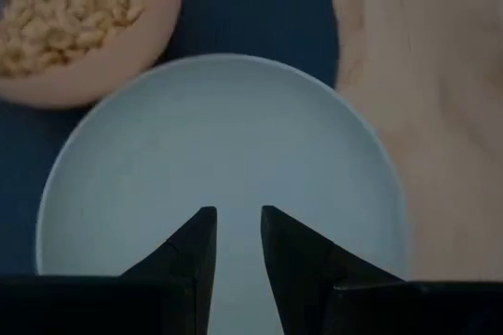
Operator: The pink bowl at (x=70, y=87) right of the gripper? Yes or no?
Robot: no
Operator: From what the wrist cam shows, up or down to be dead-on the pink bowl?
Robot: up
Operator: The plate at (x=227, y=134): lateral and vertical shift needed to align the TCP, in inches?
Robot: 0.1 in left / 0.3 in up
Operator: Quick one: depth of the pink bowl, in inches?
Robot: approx. 7.1 in
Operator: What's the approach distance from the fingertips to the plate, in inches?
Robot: approx. 4.1 in
